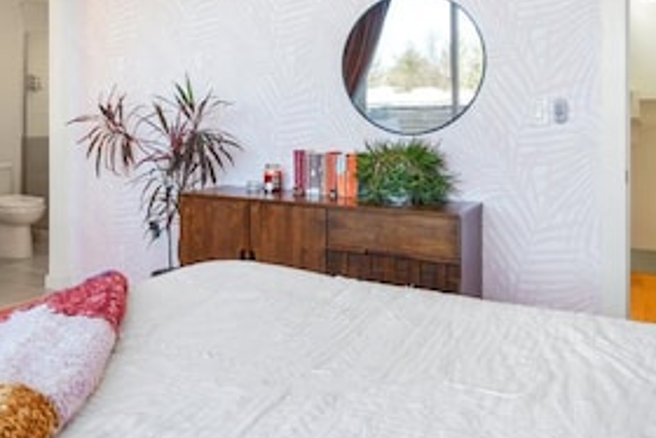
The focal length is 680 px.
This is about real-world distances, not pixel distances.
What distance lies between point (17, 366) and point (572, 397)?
0.97m

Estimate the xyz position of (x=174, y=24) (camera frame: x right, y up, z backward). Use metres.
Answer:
(-0.90, 1.14, -3.81)

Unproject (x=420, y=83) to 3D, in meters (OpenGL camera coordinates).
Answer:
(0.43, 0.67, -3.33)

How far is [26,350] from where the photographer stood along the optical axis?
121 cm

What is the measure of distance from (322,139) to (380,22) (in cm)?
66

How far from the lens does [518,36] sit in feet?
10.2

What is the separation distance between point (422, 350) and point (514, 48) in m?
2.00

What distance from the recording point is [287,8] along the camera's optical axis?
352cm

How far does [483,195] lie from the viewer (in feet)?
10.7

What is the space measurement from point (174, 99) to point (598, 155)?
2.20 m

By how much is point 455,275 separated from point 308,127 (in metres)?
1.13

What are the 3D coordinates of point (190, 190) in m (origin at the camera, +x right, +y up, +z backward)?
(-0.74, 0.16, -3.57)

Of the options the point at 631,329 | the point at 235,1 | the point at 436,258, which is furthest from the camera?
the point at 235,1

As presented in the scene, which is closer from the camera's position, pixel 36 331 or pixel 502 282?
pixel 36 331

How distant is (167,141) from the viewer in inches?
153

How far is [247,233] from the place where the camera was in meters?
3.26

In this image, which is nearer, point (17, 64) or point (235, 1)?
point (235, 1)

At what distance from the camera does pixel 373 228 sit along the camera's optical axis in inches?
119

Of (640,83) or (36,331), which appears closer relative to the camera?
(36,331)

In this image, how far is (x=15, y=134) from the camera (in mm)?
5798

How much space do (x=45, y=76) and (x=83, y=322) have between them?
5141 mm

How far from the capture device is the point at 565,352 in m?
1.58

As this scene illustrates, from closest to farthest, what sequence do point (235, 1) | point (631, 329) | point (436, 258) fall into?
point (631, 329) → point (436, 258) → point (235, 1)
